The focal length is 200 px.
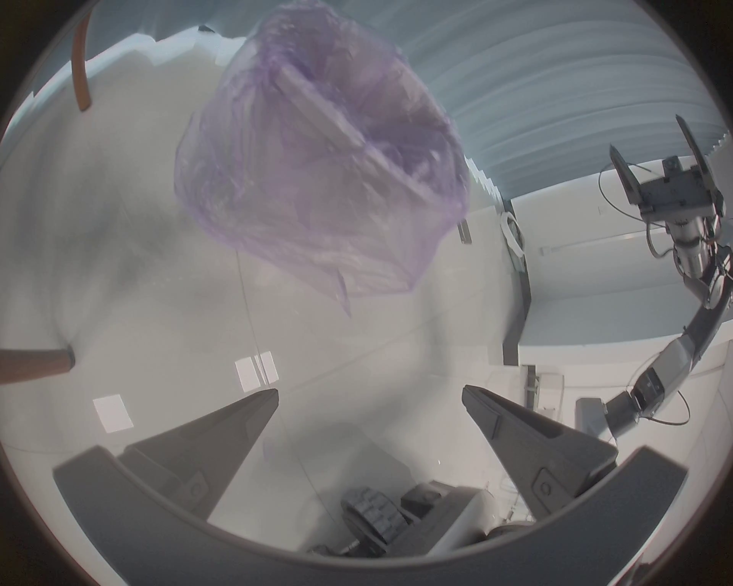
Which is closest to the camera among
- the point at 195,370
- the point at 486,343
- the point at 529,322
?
the point at 195,370

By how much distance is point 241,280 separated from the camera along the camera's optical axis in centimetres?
27.2

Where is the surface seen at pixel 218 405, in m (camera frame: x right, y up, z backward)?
(-0.216, -0.164, -0.224)

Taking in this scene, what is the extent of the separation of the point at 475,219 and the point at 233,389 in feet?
3.598

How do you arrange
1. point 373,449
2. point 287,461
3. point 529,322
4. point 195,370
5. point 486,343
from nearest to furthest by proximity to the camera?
point 195,370 → point 287,461 → point 373,449 → point 486,343 → point 529,322

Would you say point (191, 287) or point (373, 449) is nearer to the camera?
point (191, 287)

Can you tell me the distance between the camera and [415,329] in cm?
48.1

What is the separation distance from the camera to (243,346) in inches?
10.30

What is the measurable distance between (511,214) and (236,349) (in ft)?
7.229

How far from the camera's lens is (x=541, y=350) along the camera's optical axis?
0.847 meters

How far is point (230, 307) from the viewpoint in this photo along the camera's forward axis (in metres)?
0.258

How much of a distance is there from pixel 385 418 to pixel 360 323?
8.81 inches

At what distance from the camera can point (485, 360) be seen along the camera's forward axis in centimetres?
80.2

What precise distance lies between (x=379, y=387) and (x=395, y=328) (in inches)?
5.25

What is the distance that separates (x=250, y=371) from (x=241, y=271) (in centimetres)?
15.3

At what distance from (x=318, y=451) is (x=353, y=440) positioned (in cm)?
7.6

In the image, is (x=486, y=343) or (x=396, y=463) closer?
(x=396, y=463)

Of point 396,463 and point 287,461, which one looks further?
point 396,463

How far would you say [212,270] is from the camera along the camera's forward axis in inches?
9.69

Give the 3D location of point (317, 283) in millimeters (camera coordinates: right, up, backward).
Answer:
(-86, 19, -346)

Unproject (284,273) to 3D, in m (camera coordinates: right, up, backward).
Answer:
(-0.133, 0.033, -0.309)

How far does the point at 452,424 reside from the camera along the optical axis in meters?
0.572

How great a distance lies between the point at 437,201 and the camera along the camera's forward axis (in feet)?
0.560
